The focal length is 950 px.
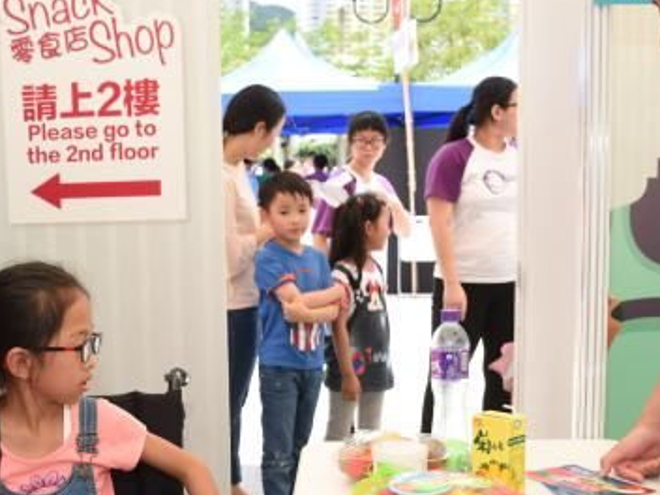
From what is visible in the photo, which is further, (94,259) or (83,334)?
(94,259)

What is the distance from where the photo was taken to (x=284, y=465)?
3.11m

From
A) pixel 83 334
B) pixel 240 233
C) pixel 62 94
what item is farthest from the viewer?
pixel 240 233

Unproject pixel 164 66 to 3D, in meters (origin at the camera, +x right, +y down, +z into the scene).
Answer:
(-0.49, -0.53, 2.82)

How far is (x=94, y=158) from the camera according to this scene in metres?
2.81

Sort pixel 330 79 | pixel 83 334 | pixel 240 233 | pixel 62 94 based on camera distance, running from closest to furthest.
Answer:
pixel 83 334 < pixel 62 94 < pixel 240 233 < pixel 330 79

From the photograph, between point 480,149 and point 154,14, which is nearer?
point 154,14

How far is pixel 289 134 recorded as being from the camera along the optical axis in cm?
942

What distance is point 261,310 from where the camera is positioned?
3185 mm

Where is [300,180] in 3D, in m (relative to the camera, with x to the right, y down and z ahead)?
(-0.10, -0.22, 3.15)

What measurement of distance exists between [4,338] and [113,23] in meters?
1.40

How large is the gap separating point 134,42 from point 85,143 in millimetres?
329

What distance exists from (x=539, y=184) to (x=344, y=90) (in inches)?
215

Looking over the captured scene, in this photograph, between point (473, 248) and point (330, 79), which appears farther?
point (330, 79)

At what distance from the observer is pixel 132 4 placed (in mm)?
2819

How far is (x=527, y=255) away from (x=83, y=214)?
1587 millimetres

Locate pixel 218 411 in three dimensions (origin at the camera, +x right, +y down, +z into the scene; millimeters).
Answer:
(-347, 509, 2893)

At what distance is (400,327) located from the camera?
8.46 meters

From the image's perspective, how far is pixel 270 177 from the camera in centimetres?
323

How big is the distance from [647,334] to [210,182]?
1.31 m

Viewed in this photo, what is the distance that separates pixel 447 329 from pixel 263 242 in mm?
769

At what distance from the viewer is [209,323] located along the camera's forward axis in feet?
9.42

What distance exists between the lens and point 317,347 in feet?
10.3
